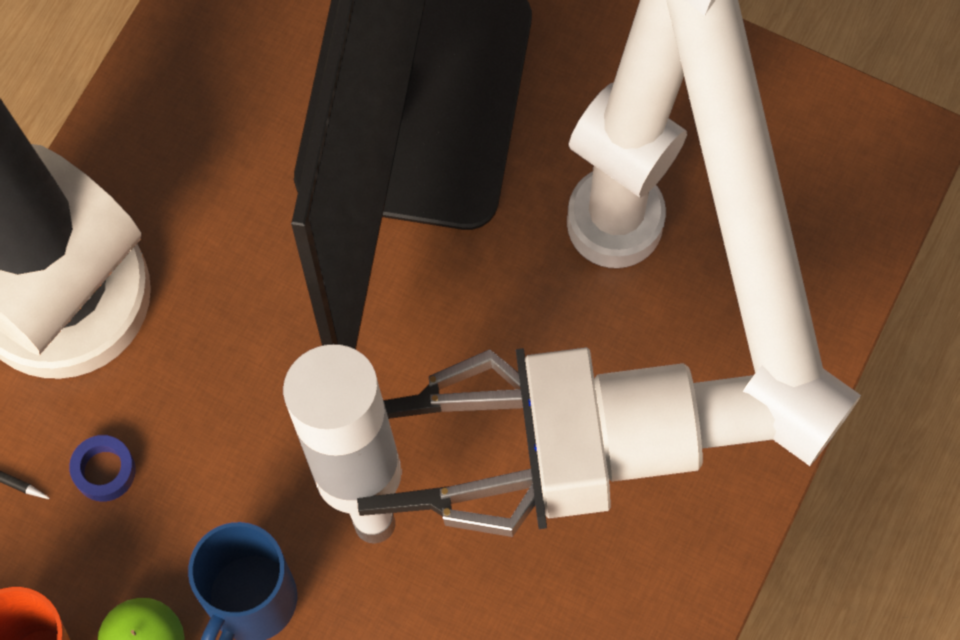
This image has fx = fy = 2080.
If you stretched a string from point (806, 252) straight to the bottle at (344, 432), how long would it be?
a. 1.7 feet
b. 3.0 feet
Answer: a. 1.7 feet
If you stretched a string from point (27, 621) straight to point (19, 1), how long would it be?
a. 2.1 feet
b. 4.1 feet
Answer: b. 4.1 feet
If you stretched a string from point (759, 187) straight to point (918, 523), how long would it be?
a. 2.0 feet
b. 7.0 feet
c. 12.9 feet
d. 3.8 feet
Answer: d. 3.8 feet
If you stretched a string from point (143, 502) straight to point (956, 505), how long would it be?
a. 7.1 feet
b. 13.4 feet
c. 3.7 feet
Answer: c. 3.7 feet
camera to the bottle at (344, 432) distance pls
a. 4.3 feet
b. 2.3 feet
c. 8.3 feet
d. 15.9 feet
Answer: a. 4.3 feet
Pick the farther one: point (806, 252) or point (19, 1).
a. point (19, 1)
b. point (806, 252)
Answer: a. point (19, 1)
Please compare point (956, 505) and point (27, 621) and say which is nearer to the camera.
a. point (956, 505)
b. point (27, 621)
Answer: b. point (27, 621)
Say which is more distant from the camera: point (759, 187) or point (918, 523).
a. point (918, 523)
b. point (759, 187)
Answer: a. point (918, 523)
